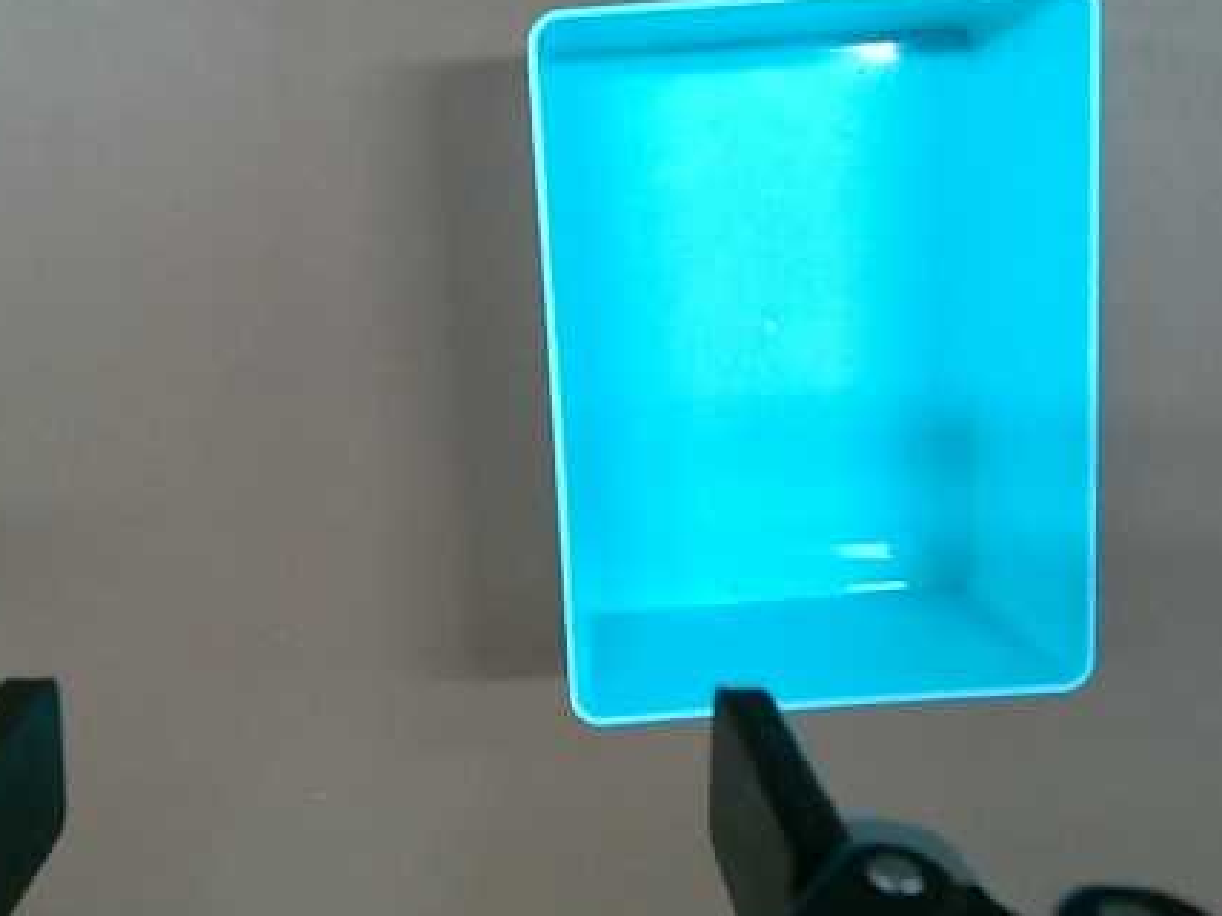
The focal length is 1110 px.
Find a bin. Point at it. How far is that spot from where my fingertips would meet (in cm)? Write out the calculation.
Where the fingertips would meet: at (397, 711), depth ≈ 16.4 cm
Bin: at (1037, 336), depth ≈ 50.8 cm
Ahead = object depth − fingertip depth = 50.8 − 16.4 = 34.4 cm
Right of the fingertips ≈ 27.2 cm
Down from the fingertips ≈ -4.7 cm
Total distance = √(ahead² + right² + down²) = √(34.4² + 27.2² + (-4.7)²) = 44.1 cm
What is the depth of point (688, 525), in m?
0.597
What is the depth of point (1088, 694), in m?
0.611
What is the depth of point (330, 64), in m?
0.566
